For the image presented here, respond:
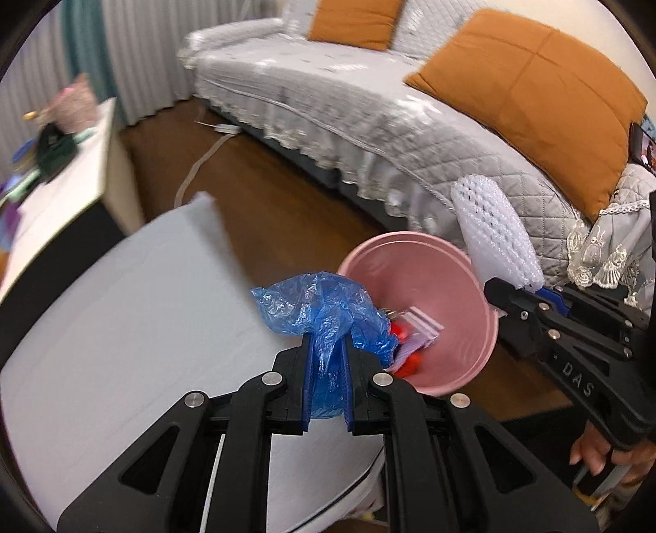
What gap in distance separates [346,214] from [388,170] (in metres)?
0.284

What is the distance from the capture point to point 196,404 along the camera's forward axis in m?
0.061

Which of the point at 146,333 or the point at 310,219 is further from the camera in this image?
the point at 310,219

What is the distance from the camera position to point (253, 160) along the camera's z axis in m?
0.943

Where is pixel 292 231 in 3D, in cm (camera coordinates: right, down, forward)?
(-10.6, -10.9, 74.5)

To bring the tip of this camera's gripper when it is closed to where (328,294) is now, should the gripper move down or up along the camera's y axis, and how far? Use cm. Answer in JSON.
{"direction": "up", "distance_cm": 2.2}

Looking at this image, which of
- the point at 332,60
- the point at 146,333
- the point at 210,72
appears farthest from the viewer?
the point at 210,72

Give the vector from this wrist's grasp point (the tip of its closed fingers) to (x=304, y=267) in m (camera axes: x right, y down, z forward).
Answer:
(-0.064, -0.034, 0.548)

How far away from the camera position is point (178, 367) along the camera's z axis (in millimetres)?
227

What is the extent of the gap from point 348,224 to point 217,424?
73.3cm

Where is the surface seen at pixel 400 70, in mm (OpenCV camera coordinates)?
(213, -583, 558)

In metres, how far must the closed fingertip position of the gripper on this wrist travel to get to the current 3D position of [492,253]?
0.112

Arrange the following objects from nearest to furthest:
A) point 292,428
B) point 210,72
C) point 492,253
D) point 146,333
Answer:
1. point 292,428
2. point 492,253
3. point 146,333
4. point 210,72

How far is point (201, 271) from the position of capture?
0.970 feet

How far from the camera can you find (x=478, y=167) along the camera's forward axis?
0.353 meters

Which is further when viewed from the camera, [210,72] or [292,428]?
[210,72]

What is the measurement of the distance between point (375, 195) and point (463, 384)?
18.55 inches

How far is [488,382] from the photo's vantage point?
0.513 metres

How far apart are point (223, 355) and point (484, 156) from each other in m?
0.476

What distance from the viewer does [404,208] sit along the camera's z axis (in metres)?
0.548

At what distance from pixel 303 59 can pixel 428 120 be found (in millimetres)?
524

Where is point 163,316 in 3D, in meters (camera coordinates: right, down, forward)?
(-0.202, 0.060, 0.258)

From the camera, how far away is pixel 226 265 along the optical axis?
12.52 inches

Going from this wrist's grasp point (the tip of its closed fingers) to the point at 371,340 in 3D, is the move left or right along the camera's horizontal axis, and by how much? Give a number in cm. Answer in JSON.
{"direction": "right", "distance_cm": 2.1}

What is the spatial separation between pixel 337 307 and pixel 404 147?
1.461 feet

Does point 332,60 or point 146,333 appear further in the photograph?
point 332,60

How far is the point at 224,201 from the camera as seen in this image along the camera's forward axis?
809 mm
